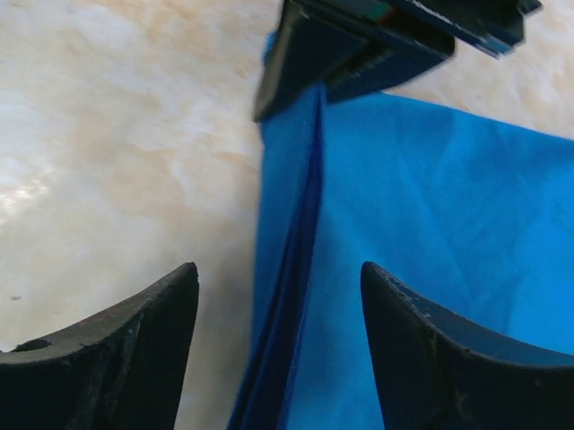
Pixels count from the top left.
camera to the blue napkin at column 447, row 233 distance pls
20.1 cm
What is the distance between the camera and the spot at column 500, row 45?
11.9 cm
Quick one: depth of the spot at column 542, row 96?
24.6 cm
